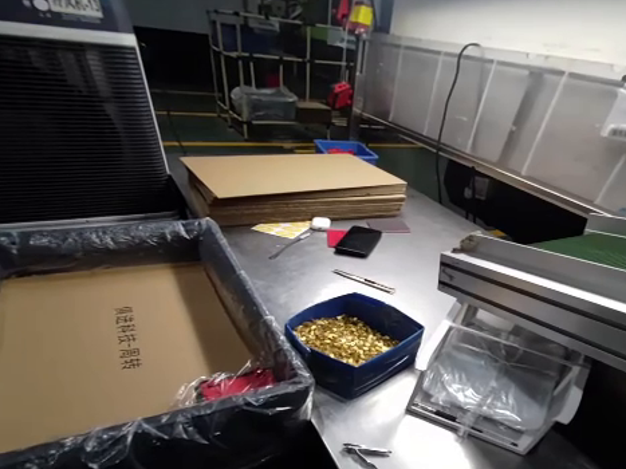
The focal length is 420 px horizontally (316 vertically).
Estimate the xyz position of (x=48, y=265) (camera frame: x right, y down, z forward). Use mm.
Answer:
(-435, 78, 797)

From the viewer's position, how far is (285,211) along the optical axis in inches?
41.48

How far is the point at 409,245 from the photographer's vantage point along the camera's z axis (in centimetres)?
97.9

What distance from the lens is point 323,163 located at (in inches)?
48.12

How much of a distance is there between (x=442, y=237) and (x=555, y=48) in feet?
1.813

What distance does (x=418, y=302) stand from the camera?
0.726 meters

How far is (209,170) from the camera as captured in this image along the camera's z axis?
1124mm

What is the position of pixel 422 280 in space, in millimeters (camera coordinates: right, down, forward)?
(219, 118, 814)

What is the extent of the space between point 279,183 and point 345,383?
0.701 metres

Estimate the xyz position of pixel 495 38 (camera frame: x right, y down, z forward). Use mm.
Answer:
(424, -580, 1047)

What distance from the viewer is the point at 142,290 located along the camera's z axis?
0.807 metres

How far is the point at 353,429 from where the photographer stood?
18.89 inches

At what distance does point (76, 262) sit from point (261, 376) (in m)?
0.452

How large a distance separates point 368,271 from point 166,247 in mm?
373

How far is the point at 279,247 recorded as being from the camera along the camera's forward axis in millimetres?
958

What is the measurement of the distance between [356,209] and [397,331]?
1.876ft

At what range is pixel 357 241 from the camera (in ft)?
3.249

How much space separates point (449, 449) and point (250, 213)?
76.8cm
